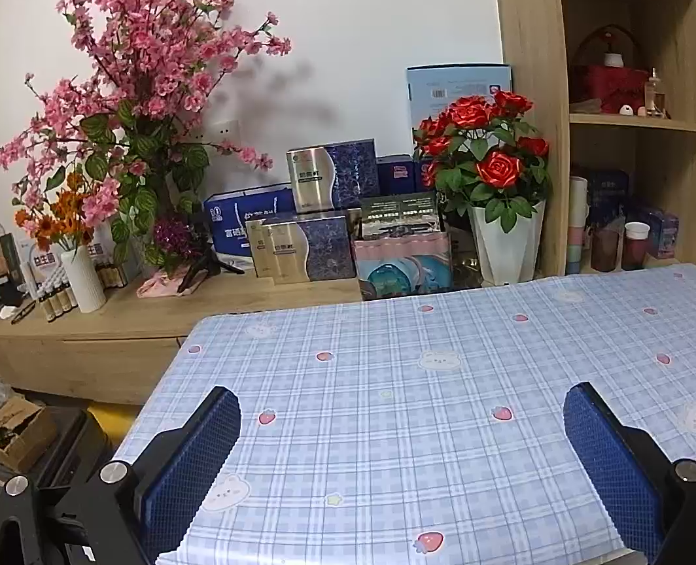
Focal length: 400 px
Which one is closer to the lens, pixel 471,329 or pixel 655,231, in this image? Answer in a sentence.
Of pixel 471,329 and pixel 655,231, the lower depth value goes to pixel 471,329.
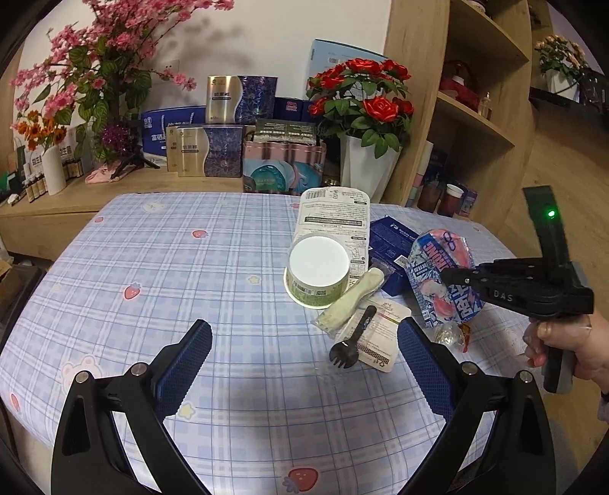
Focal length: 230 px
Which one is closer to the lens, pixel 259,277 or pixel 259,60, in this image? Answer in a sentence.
Of pixel 259,277 and pixel 259,60, the lower depth value goes to pixel 259,277.
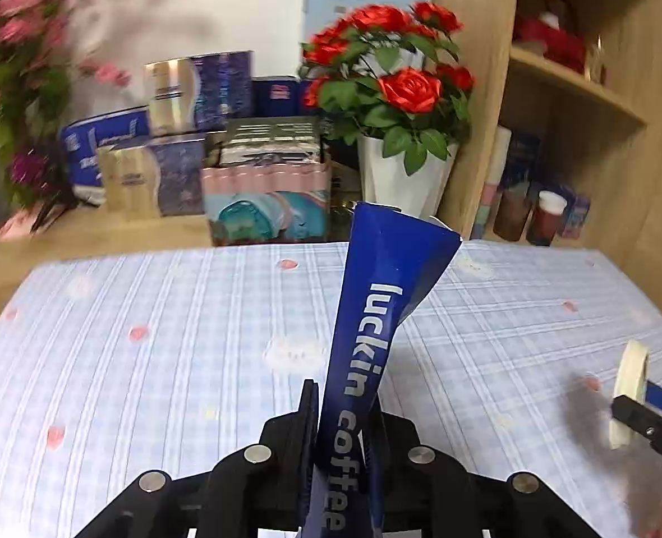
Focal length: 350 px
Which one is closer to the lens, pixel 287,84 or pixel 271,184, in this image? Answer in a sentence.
Of pixel 287,84 and pixel 271,184, the lower depth value goes to pixel 271,184.
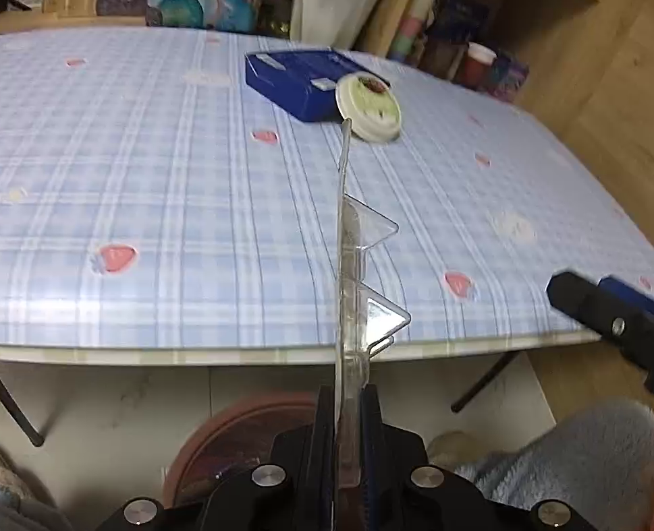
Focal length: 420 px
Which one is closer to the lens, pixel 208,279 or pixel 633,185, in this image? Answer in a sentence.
Of pixel 208,279 and pixel 633,185, the lower depth value goes to pixel 208,279.
